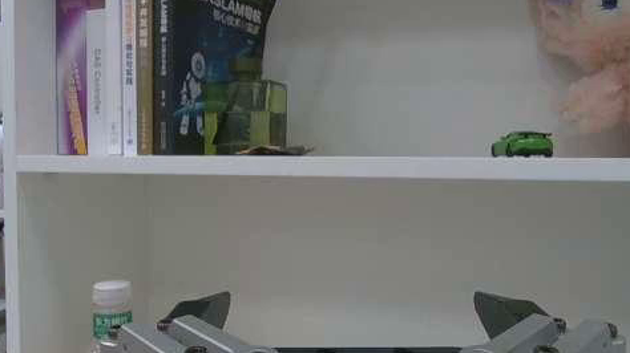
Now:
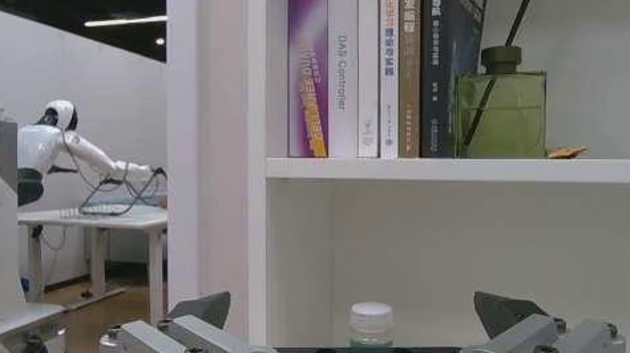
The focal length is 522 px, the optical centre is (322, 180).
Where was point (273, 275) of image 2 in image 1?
[30, 256]
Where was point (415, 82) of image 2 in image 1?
[148, 90]
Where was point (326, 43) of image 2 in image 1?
[85, 56]
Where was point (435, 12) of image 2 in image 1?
[163, 30]
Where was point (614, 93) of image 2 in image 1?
[372, 98]
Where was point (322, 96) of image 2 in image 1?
[82, 102]
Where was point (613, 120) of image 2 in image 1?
[372, 122]
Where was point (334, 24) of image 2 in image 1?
[90, 39]
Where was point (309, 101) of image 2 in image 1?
[72, 106]
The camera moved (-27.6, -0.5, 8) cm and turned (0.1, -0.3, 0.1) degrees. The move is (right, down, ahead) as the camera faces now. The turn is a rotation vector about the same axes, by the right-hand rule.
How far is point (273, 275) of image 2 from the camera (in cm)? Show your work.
In image 1: (30, 256)
Lens distortion: small
Without the rotation = (30, 256) rotated by (-0.1, 0.3, -0.1) degrees = (34, 257)
Parallax in x = 34 - 273 = -239 px
Pixels from centre = 34 - 322 = -288 px
Depth = (focal length · move right - pixels from centre · move ahead) / parallax = (522 · (-27.6) - (-288) · 8) / (-239) = (-14407.2 - (-2304)) / (-239) = -12103.2 / (-239) = 50.6 cm
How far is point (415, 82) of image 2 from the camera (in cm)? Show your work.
In image 1: (148, 90)
Lens distortion: small
Without the rotation = (148, 90) rotated by (-0.1, 0.3, -0.1) degrees = (151, 91)
Parallax in x = 151 - 415 = -264 px
Pixels from centre = 151 - 322 = -171 px
Depth = (focal length · move right - pixels from centre · move ahead) / parallax = (522 · (-27.6) - (-171) · 8) / (-264) = (-14407.2 - (-1368)) / (-264) = -13039.2 / (-264) = 49.4 cm
